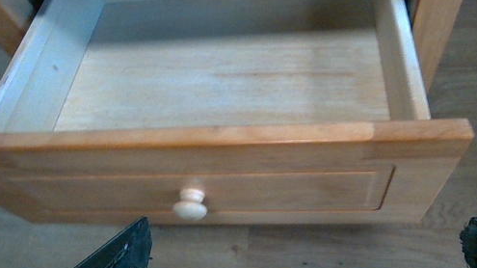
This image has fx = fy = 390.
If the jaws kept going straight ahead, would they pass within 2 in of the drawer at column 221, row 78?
nope
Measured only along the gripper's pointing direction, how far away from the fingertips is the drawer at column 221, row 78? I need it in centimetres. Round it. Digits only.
31
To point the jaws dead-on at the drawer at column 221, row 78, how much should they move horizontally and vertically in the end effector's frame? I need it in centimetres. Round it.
6 to the left and 8 down
